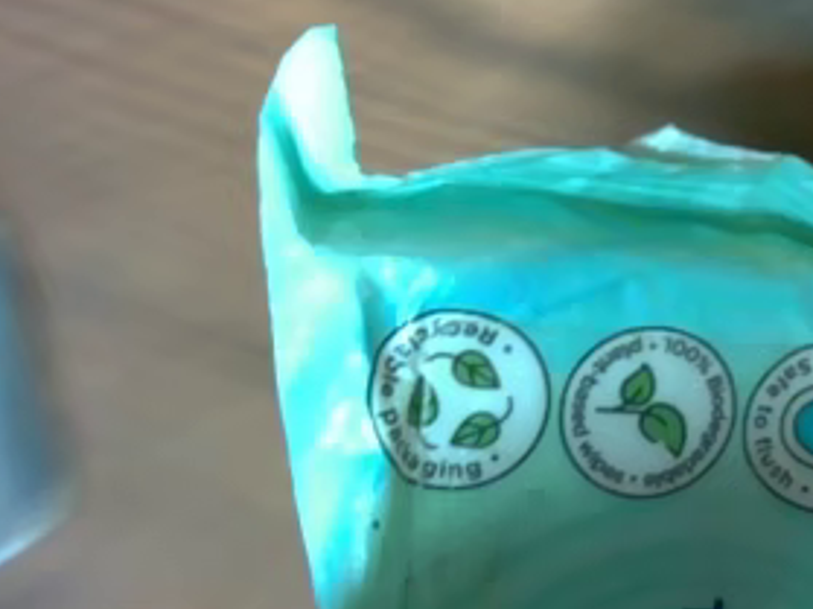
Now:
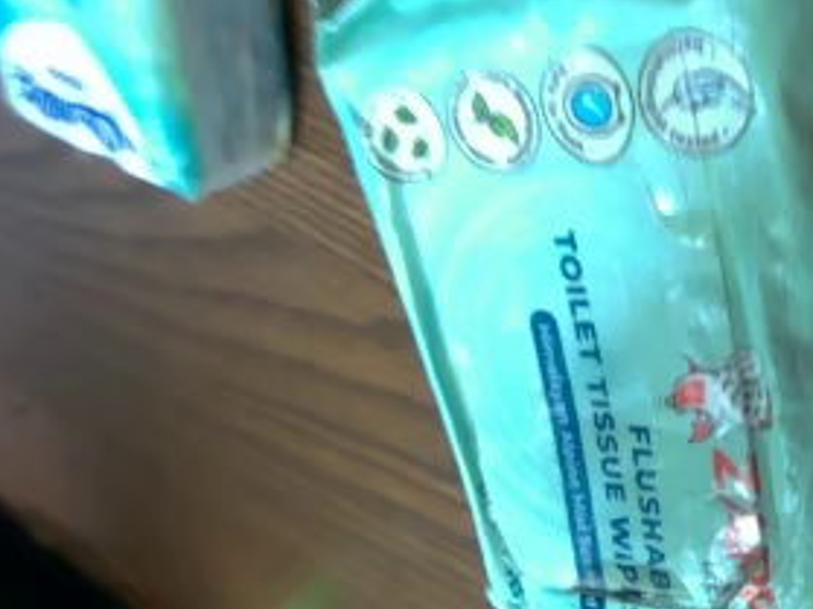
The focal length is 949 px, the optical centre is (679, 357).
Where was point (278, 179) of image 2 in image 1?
[44, 549]
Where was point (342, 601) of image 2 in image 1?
out of view
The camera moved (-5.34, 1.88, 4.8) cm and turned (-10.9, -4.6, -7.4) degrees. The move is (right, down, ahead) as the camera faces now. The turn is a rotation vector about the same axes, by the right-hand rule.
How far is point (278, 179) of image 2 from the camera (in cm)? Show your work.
Same point in image 1: (44, 549)
Lens distortion: small
Corrected for the turn = (44, 549) rotated by (10.9, 4.6, 7.4) degrees = (149, 288)
Disparity in x = 149 - 278 = -129 px
Pixels from centre = 149 - 679 = -530 px
Depth = (focal length · move right - pixels from centre · move ahead) / disparity = (949 · (-5.34) - (-530) · 4.8) / (-129) = (-5067.66 - (-2544)) / (-129) = -2523.66 / (-129) = 19.6 cm
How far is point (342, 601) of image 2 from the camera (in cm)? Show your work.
Same point in image 1: out of view, so can't triangulate
Depth by eye ≈ 25.6 cm
